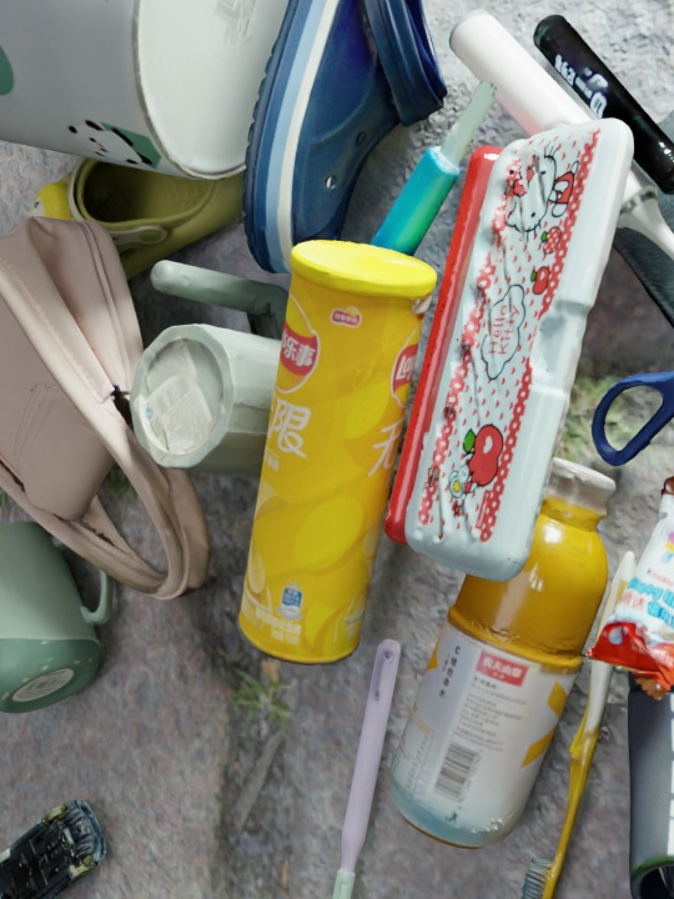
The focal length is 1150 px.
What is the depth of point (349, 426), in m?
0.56
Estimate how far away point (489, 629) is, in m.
0.52
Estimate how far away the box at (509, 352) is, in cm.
53.6
